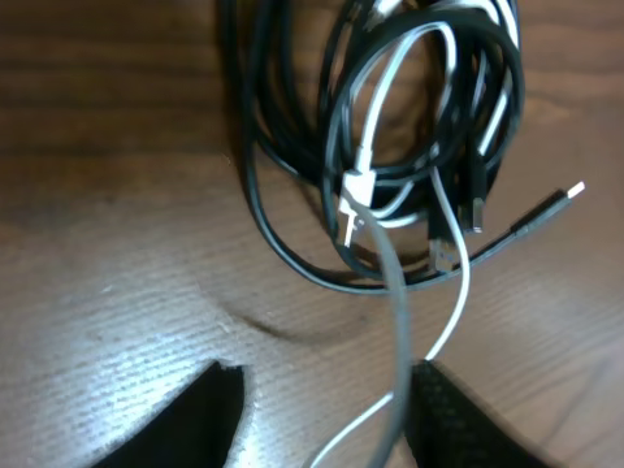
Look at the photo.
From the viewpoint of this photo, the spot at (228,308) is 16.4 centimeters away.
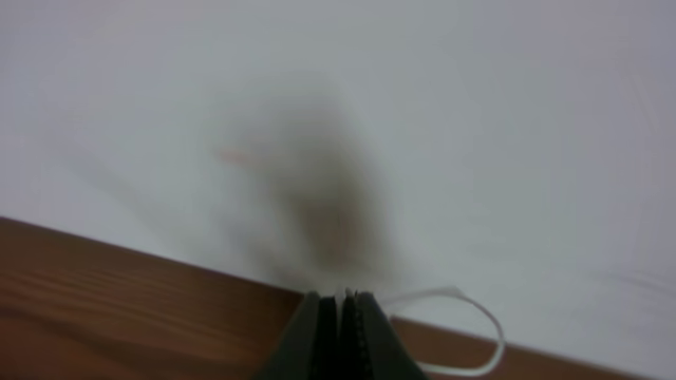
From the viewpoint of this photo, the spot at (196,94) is 26.9 centimeters away.
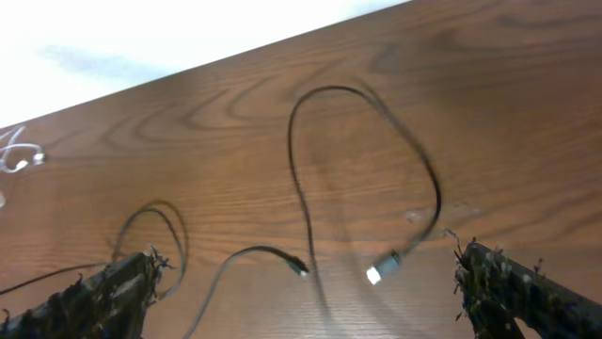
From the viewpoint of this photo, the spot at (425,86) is 40.2 centimeters away.
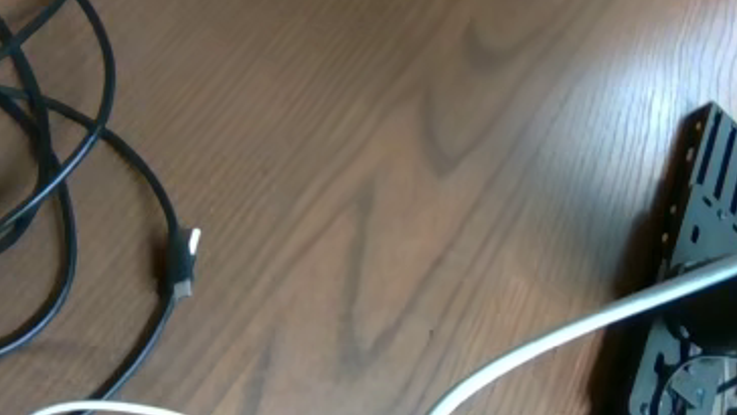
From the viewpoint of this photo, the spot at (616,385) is 41.0 centimeters away.
